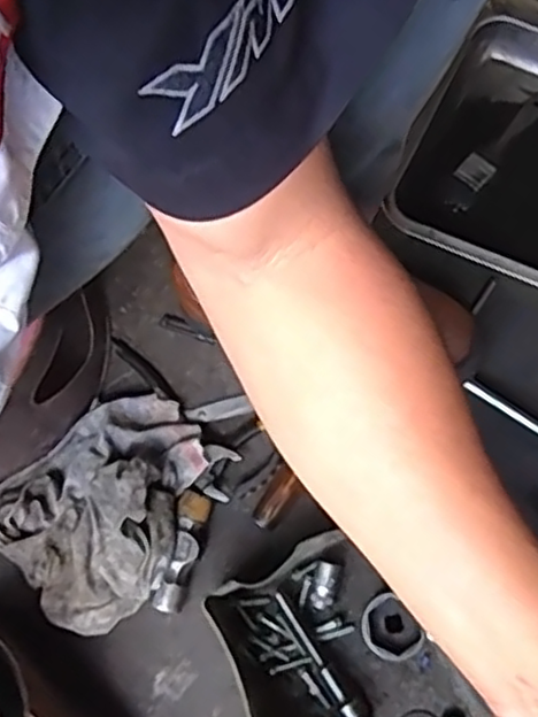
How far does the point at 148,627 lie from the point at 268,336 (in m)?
0.44

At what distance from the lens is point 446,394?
1.074 feet

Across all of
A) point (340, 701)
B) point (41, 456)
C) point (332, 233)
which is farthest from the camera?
point (41, 456)

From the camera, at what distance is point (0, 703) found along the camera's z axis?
1.834 feet

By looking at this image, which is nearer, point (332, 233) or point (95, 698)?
point (332, 233)

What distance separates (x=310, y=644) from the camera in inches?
25.50

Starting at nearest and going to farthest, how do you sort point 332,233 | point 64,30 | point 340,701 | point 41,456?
point 64,30 < point 332,233 < point 340,701 < point 41,456

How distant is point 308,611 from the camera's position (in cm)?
65.7

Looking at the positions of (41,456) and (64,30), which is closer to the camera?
(64,30)

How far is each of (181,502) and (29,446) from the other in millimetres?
145

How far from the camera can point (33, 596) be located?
0.69m

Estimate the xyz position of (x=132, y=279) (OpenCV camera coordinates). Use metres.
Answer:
(-0.137, -0.079, 0.757)

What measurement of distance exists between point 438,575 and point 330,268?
14.4 cm

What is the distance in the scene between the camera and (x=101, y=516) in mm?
657

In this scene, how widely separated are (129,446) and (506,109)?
20.56 inches

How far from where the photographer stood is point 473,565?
325mm

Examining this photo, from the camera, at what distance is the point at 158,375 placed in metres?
0.74

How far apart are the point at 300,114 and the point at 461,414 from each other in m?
0.15

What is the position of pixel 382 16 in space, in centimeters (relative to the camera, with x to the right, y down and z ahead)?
(3.9, -11.9, 25.8)

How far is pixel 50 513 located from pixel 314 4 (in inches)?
21.60

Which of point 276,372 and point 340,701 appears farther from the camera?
point 340,701

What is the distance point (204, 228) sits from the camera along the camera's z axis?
0.30 meters

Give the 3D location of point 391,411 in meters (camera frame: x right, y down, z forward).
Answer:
(0.052, 0.023, 0.318)
